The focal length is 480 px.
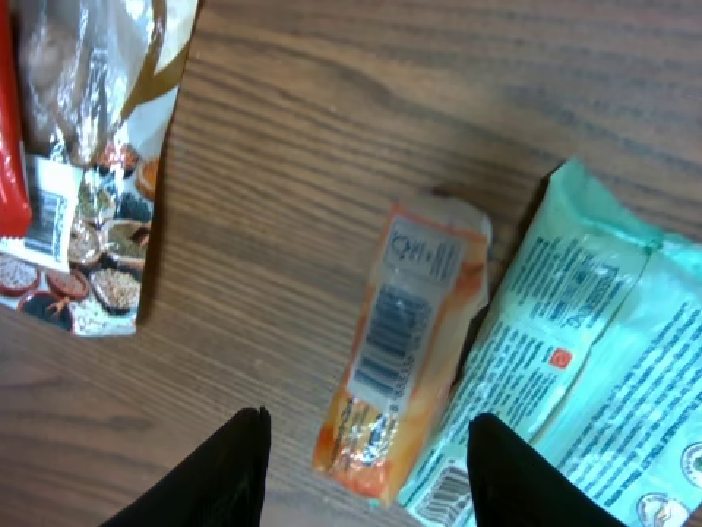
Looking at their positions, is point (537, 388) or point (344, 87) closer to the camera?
point (537, 388)

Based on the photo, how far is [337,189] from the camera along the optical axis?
6.48 inches

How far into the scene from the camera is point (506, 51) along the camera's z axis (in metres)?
0.142

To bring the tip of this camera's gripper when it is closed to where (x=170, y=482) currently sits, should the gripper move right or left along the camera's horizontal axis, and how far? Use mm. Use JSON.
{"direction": "left", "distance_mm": 29}

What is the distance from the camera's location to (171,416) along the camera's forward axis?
20.1 cm

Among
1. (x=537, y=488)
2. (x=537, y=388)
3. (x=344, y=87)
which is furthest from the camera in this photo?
(x=344, y=87)

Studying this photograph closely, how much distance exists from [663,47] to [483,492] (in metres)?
0.129

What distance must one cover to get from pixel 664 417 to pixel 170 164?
182mm

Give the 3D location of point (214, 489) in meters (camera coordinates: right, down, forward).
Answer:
(-0.019, 0.032, 0.067)

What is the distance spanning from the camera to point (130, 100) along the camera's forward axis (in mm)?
169

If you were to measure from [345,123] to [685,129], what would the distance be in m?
0.102

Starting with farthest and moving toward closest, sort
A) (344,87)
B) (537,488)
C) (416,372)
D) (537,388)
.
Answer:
(344,87) > (537,388) > (416,372) > (537,488)

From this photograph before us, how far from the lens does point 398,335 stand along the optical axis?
109 millimetres

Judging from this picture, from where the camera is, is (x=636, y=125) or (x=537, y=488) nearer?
(x=537, y=488)

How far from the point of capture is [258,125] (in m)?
0.170

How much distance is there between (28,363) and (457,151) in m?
0.212

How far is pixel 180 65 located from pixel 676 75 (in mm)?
162

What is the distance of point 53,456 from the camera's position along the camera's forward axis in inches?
8.89

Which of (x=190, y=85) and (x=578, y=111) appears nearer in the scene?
(x=578, y=111)

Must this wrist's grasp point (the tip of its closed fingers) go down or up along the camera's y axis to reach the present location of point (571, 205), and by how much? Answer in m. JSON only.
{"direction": "up", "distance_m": 0.050}

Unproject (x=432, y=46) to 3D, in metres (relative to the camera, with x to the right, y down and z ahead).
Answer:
(0.026, -0.069, 0.148)

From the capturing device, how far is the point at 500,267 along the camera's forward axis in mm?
151

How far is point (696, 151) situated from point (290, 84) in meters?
0.128

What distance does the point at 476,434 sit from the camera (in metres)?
0.089

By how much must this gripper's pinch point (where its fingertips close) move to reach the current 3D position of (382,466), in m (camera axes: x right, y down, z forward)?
(0.004, 0.015, 0.021)

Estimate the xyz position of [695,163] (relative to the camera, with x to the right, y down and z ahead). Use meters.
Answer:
(0.099, -0.029, 0.130)

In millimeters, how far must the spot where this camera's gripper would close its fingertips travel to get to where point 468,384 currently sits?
51
